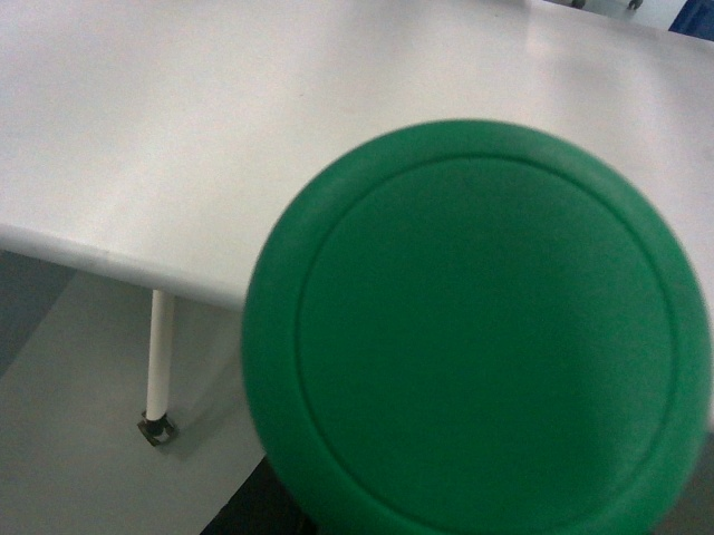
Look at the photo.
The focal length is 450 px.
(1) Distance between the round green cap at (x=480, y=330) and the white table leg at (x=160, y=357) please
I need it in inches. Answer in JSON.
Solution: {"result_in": 32.9}
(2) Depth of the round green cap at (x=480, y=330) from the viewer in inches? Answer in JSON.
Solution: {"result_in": 2.6}
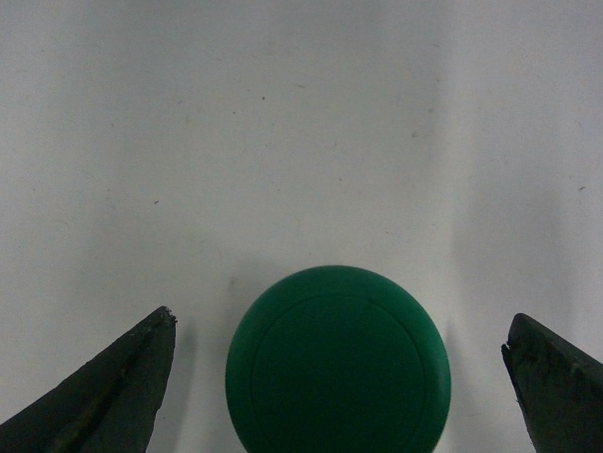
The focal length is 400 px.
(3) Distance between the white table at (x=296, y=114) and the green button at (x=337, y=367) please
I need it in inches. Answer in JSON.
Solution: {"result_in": 4.5}
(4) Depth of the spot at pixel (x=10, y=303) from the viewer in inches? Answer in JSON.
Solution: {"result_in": 5.9}
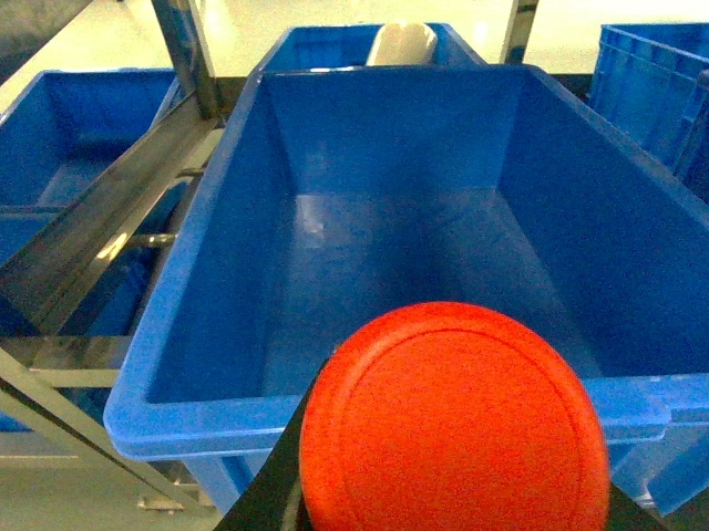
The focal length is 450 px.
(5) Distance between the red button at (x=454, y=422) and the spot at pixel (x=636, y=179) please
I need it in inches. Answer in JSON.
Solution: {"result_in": 14.5}
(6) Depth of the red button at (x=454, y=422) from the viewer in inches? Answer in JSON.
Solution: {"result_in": 2.3}
